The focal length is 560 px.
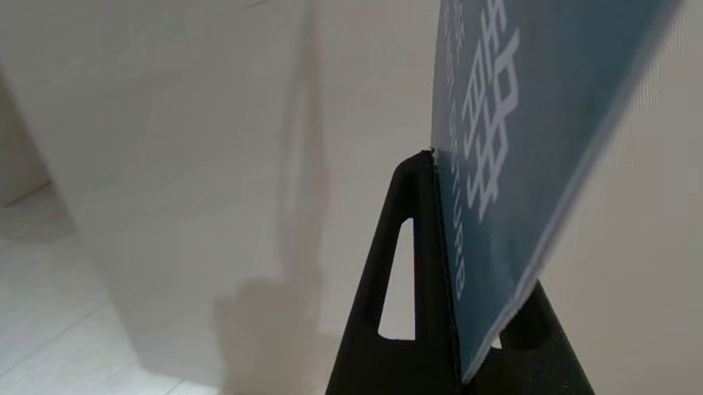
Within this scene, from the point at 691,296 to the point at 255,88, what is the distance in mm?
302

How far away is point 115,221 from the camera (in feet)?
1.538

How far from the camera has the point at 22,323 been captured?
0.946 m

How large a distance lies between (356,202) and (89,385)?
75.0 cm

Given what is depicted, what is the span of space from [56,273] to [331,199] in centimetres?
81.3

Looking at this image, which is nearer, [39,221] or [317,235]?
[317,235]

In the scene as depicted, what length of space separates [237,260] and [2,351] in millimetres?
673

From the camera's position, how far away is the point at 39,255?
3.305 ft

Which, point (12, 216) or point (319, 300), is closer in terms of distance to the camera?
point (319, 300)

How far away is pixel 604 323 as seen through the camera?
40.7 centimetres

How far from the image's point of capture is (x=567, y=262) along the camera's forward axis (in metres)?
0.353

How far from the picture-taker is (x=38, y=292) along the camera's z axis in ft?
3.201

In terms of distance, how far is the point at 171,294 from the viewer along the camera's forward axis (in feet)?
1.908

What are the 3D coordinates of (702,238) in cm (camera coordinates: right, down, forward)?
(19.6, 2.3, 30.0)

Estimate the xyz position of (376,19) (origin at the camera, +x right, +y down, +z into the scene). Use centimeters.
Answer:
(1.1, -7.5, 23.8)

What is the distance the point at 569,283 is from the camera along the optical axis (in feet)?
1.229

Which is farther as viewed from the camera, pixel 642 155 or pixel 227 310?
pixel 227 310
